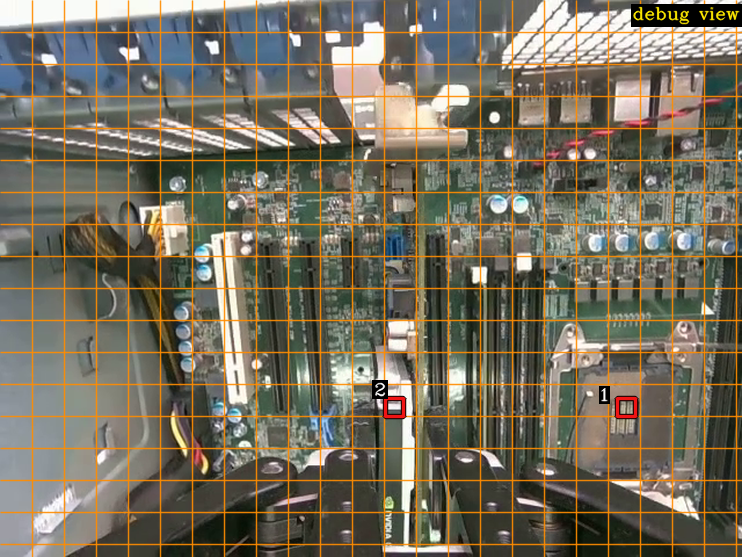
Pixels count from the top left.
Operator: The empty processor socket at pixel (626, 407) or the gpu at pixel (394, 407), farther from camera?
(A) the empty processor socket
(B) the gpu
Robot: (A)
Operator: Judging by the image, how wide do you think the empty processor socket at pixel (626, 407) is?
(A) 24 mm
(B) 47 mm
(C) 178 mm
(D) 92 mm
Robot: (B)
